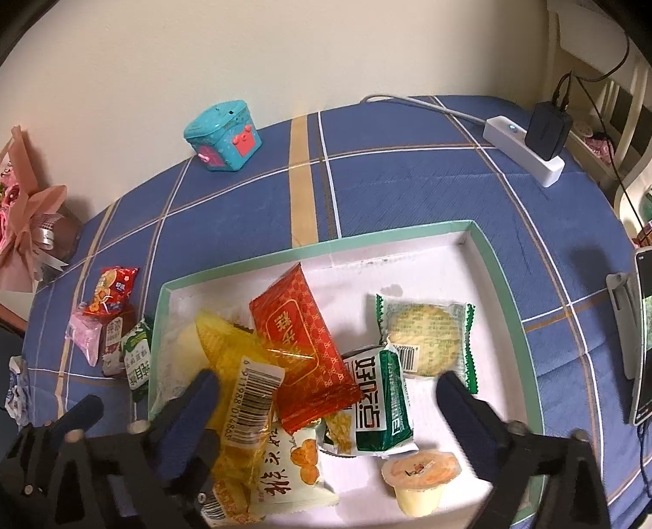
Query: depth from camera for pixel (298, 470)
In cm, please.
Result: 13.0 centimetres
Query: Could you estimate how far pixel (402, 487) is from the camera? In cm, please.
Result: 10.0 centimetres
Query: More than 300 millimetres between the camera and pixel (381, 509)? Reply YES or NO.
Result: NO
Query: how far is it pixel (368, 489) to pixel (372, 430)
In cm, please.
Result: 6.3 centimetres
